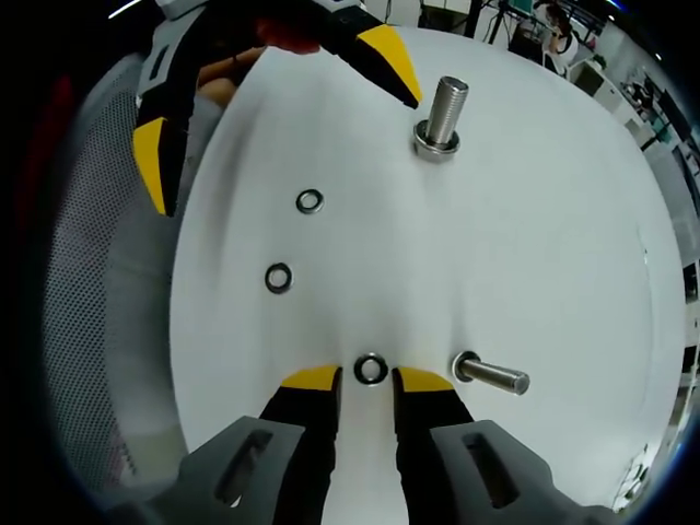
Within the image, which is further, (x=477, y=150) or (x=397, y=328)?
(x=477, y=150)

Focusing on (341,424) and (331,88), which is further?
(331,88)

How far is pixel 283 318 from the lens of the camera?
0.13m

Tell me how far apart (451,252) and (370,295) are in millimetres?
59

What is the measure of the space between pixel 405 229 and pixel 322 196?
60 millimetres

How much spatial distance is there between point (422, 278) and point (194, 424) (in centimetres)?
20.1

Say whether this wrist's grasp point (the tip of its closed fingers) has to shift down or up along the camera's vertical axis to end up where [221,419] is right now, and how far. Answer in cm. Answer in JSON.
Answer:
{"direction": "down", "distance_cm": 4.3}

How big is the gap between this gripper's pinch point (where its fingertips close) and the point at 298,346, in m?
0.04

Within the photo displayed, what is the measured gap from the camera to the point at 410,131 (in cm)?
16.7

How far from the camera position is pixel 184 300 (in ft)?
0.45

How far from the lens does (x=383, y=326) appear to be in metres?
0.13

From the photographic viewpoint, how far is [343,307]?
0.435ft

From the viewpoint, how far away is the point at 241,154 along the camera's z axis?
167 mm

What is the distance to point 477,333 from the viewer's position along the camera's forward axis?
0.13 m

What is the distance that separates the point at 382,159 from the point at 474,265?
0.10 metres

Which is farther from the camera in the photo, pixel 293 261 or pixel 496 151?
pixel 496 151

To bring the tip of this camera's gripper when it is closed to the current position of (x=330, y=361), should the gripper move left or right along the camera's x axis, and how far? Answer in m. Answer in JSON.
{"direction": "left", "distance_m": 0.020}

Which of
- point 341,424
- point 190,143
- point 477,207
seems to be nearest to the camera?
point 341,424

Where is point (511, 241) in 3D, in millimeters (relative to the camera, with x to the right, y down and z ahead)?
(110, -19, 141)

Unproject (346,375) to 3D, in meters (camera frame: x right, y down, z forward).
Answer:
(-0.007, 0.062, 0.123)

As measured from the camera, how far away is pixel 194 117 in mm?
164

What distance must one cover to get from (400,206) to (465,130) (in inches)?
4.35

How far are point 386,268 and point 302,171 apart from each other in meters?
0.10

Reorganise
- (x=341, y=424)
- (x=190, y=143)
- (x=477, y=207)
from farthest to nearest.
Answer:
(x=190, y=143)
(x=477, y=207)
(x=341, y=424)

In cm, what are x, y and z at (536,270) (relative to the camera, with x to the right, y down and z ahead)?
(13.1, 0.2, 13.4)

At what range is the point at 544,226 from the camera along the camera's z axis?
0.469 feet

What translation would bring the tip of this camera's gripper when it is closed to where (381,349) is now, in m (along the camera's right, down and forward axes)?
(0.009, -0.015, 0.001)
